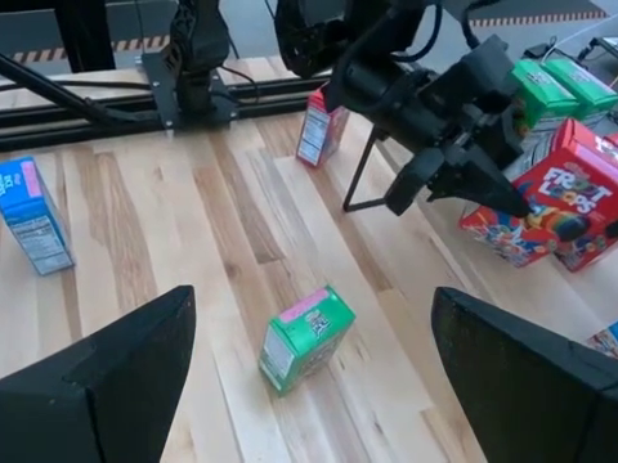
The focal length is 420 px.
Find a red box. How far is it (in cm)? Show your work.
Pixel: (577, 179)
Edges: (501, 256), (615, 148)
Span in pixels = sqrt((615 - 501)**2 + (256 - 148)**2) = 157 px
True span ~ 12.6 cm
Distance from the camera = focal length * true span / span in pixels = 420 * 12.6 / 157 = 33.7 cm
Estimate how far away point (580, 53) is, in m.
2.940
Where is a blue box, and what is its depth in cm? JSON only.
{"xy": [28, 211], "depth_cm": 42.1}
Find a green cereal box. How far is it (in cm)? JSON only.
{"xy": [305, 332], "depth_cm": 37.2}
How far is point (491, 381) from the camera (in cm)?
8.1
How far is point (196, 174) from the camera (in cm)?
63.8
